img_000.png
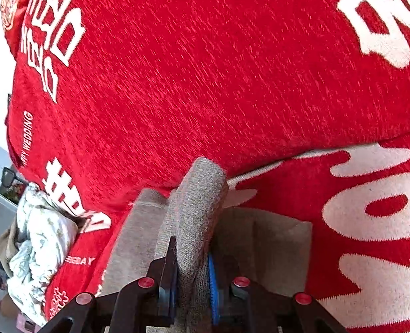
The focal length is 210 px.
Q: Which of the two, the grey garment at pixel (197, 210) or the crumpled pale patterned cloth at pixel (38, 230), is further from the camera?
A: The crumpled pale patterned cloth
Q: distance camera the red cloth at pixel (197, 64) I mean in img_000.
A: 16.8 centimetres
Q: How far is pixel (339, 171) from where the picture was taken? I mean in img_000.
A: 18.2 centimetres
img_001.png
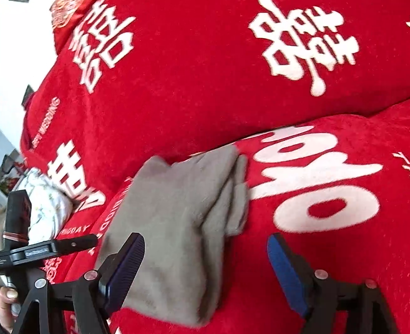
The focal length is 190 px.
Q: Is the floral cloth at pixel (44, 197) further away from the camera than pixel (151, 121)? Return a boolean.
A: True
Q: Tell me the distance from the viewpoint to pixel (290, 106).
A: 30.8 centimetres
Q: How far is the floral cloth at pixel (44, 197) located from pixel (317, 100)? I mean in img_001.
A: 98.1 centimetres
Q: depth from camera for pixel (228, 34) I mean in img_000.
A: 14.3 centimetres
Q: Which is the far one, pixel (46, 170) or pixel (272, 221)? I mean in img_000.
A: Pixel (46, 170)
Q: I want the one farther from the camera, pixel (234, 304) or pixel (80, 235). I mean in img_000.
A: Pixel (80, 235)
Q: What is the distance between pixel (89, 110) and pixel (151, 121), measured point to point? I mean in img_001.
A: 23.6 centimetres
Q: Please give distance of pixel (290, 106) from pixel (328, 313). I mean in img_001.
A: 32.7 centimetres
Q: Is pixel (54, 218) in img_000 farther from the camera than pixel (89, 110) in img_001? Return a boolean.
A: True
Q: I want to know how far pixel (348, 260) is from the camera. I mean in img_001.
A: 12.0 centimetres
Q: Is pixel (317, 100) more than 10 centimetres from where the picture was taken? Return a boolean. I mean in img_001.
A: True
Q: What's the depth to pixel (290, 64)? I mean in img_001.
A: 26.6 centimetres
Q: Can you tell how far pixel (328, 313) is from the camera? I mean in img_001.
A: 4.2 centimetres
